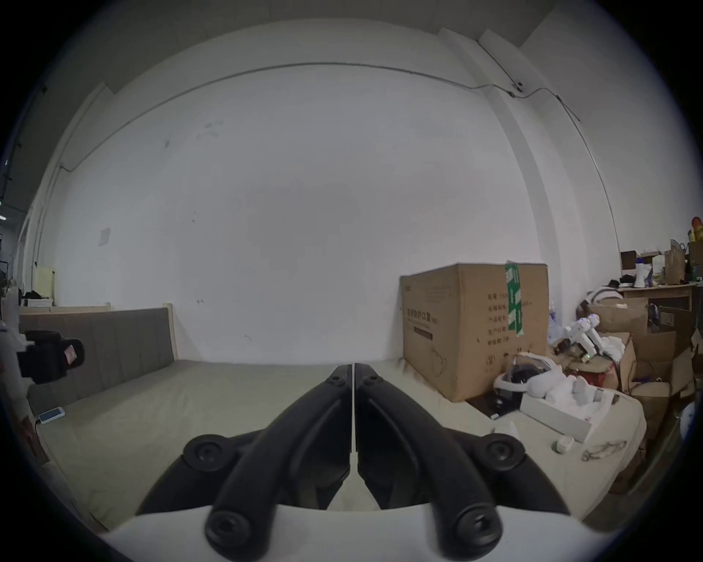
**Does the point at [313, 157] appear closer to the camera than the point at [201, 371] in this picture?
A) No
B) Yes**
A)

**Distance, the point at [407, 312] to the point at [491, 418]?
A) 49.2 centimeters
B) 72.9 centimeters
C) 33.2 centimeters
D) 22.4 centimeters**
B)

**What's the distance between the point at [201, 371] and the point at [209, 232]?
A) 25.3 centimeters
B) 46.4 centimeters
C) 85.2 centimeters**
C)

